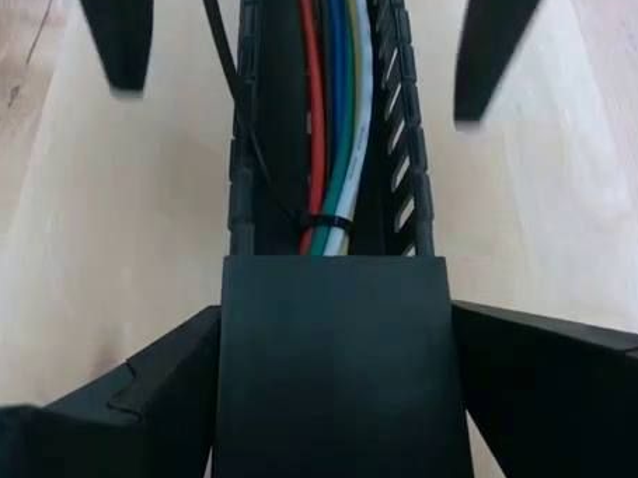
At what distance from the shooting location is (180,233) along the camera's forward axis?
155 millimetres

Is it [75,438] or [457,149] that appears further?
[457,149]

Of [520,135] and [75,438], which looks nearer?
[75,438]

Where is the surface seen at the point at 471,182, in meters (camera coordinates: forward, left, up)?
(0.170, -0.056, 0.021)

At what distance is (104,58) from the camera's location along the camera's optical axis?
10.2cm

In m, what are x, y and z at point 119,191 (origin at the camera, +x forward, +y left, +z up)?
(0.159, 0.071, 0.017)

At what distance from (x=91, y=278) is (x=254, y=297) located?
83 millimetres

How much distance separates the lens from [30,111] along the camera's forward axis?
16.9 centimetres

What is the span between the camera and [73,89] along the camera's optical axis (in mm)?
174

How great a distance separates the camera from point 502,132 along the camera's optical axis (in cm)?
17.9

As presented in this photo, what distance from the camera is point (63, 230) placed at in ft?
0.498

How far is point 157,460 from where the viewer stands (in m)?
0.059

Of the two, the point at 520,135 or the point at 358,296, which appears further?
the point at 520,135

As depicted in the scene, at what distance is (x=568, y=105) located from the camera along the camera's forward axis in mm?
187

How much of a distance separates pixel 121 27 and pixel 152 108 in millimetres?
77

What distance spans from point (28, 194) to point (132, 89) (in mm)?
79

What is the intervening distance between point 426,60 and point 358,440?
15.8 cm
